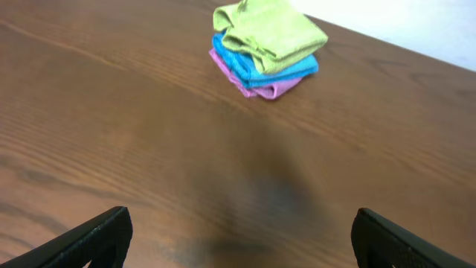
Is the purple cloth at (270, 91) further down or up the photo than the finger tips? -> The purple cloth at (270, 91) is further up in the photo.
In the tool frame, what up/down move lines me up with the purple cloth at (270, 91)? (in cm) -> Go 4cm down.
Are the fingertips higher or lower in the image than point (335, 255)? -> In the image, the fingertips appear higher than point (335, 255).
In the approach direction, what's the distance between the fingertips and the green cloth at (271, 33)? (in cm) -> 31cm in the pointing direction.
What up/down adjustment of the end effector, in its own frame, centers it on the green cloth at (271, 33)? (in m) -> Move 0.05m up.
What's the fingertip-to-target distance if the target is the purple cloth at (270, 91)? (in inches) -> approx 12in
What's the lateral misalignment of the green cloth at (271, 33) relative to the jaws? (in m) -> Best guess: 0.05m right.
